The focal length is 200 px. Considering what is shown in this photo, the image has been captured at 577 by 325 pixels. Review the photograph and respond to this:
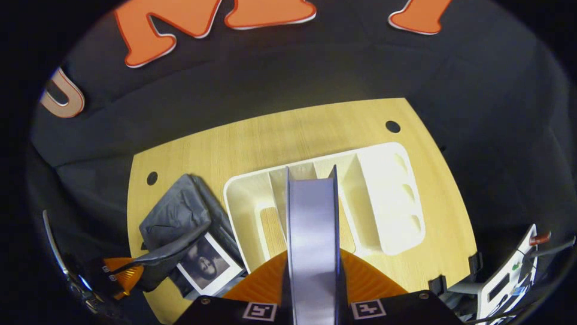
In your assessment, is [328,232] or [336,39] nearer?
[328,232]

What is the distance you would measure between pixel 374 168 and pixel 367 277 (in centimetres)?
28.3

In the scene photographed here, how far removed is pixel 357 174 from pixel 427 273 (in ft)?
1.334

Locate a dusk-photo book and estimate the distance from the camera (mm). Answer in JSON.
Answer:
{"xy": [313, 243], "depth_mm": 103}

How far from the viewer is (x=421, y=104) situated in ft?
2.287

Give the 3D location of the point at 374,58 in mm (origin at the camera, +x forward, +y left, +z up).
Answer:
(428, -229, 339)

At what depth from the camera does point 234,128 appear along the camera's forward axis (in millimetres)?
664

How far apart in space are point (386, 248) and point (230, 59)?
22.25 inches

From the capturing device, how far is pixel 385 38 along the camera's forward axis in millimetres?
345

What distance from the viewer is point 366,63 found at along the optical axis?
1.489 feet

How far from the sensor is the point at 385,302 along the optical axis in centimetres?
5.4

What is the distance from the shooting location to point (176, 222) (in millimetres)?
447

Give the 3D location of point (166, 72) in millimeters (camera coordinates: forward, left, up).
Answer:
(345, 300, 249)

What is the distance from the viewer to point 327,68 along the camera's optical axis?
18.36 inches

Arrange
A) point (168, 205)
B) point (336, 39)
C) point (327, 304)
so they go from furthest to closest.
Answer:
point (168, 205)
point (336, 39)
point (327, 304)

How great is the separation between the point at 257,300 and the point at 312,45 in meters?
0.502

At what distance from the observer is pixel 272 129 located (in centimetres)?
64.1

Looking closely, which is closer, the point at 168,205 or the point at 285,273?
the point at 285,273
